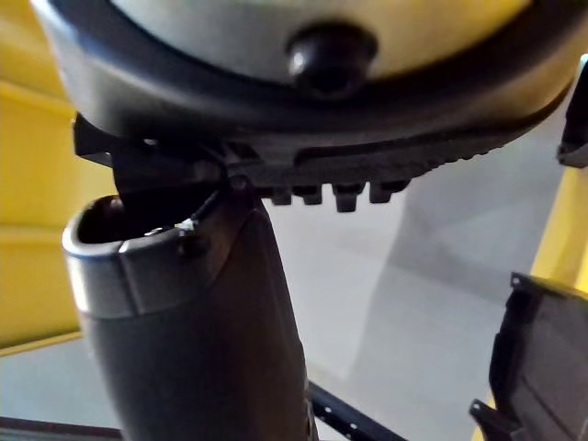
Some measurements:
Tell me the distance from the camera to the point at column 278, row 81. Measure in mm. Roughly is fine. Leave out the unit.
56
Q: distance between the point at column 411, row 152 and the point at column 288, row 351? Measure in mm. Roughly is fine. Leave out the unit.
63
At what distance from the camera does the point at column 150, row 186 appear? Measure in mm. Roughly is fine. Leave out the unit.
70
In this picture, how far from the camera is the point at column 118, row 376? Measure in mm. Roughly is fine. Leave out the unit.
49
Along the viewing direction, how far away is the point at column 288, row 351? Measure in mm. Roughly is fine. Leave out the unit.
76
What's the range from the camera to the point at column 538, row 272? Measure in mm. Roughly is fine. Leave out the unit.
303
